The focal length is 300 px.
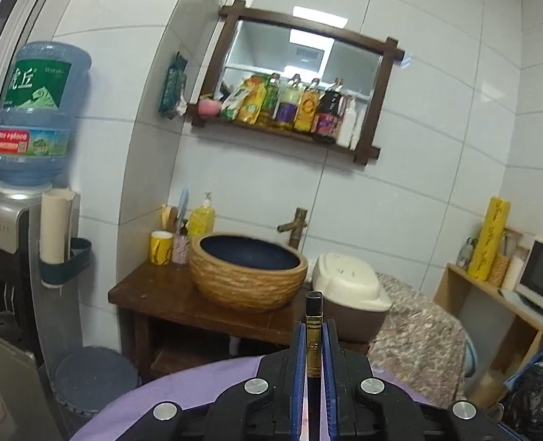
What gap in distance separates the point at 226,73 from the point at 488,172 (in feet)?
4.15

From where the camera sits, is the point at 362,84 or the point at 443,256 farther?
the point at 443,256

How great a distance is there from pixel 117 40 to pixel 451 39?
136.3 cm

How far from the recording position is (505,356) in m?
0.84

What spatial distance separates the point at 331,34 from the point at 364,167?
0.58 metres

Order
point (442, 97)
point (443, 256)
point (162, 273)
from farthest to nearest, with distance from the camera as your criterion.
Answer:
point (443, 256), point (442, 97), point (162, 273)

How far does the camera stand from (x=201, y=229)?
3.676 ft

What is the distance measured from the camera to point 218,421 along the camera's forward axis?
0.200 feet

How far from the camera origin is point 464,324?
116.3 cm

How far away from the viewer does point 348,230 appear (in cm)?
119.5

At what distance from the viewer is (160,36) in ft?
2.29

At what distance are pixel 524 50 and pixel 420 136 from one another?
92.7cm

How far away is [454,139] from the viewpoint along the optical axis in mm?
1107

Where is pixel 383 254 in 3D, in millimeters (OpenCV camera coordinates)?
(485, 143, 1211)

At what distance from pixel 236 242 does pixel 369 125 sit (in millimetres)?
685

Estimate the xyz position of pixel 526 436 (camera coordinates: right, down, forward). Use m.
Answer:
(0.690, 0.586, 0.410)

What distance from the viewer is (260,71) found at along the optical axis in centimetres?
110.1

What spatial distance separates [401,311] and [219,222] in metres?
0.77

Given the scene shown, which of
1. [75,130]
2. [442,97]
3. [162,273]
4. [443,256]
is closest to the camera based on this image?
[75,130]

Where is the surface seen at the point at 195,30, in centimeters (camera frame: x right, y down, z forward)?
(-29.9, -69.4, 89.5)

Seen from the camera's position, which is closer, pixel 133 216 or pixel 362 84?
pixel 133 216

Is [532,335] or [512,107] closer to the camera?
[532,335]

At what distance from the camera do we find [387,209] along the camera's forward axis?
3.857 feet
